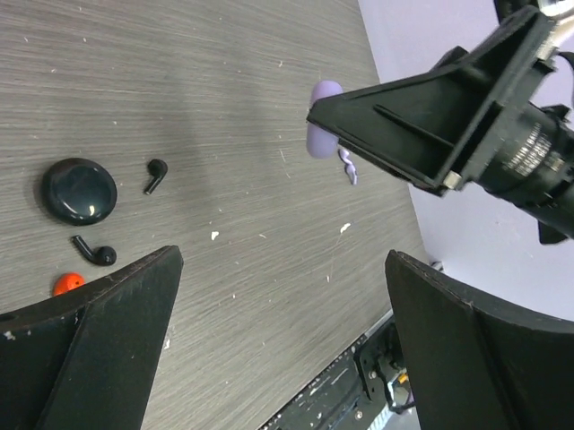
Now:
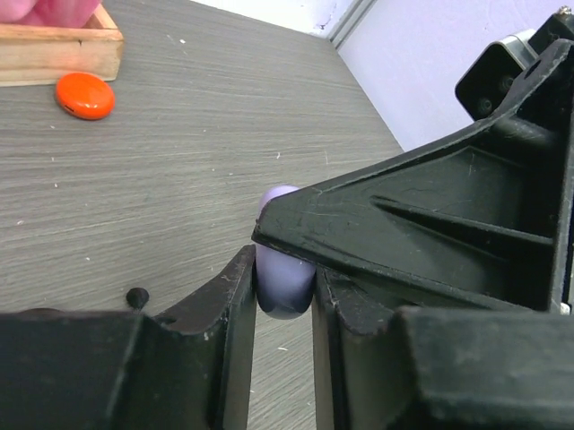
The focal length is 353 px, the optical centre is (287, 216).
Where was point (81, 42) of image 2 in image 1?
out of view
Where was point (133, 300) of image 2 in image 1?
[154, 169]
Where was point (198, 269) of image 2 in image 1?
[205, 154]
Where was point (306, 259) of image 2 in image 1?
moved
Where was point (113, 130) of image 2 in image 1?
out of view
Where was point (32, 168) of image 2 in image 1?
[61, 14]
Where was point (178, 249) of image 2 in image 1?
[190, 132]
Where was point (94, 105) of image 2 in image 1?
out of view
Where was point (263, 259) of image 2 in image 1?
moved
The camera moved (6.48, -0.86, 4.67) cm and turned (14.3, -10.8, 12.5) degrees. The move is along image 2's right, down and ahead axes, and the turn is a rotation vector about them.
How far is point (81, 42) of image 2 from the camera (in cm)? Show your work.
In image 1: out of view, so can't triangulate
Depth by eye ~ 31.6 cm
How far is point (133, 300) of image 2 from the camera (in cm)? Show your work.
In image 1: (154, 169)
Lens distortion: small
With the camera's turn undone = (154, 169) rotated by (-14.3, 10.8, -12.5) degrees = (228, 279)
Shift in x = 228 - 133 = 95 px
Pixels from centre = 228 - 287 = -59 px
Depth = (focal length * move right - pixels from centre * move ahead) / shift = (353 * 6.48 - (-59) * 4.67) / 95 = (2287.44 - (-275.53)) / 95 = 2562.97 / 95 = 27.0 cm
